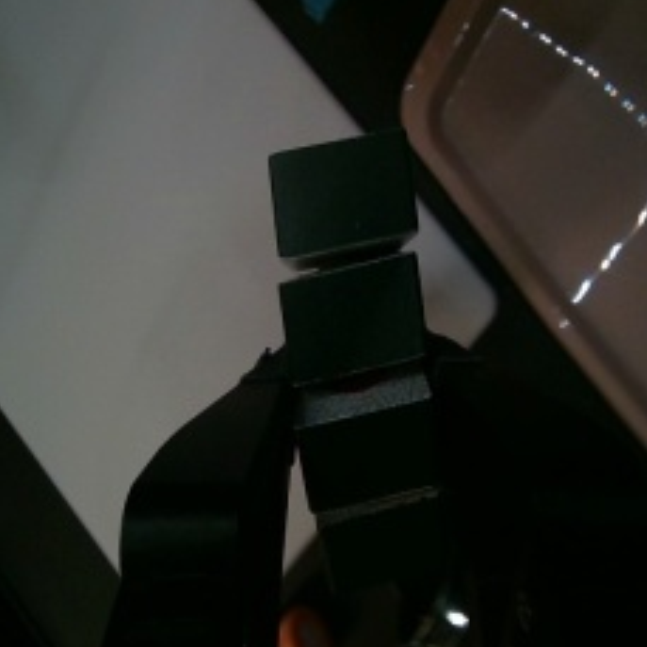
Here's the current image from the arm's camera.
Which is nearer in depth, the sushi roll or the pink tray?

The sushi roll

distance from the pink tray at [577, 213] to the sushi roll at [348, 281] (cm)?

15.3cm

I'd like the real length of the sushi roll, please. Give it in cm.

3.1cm

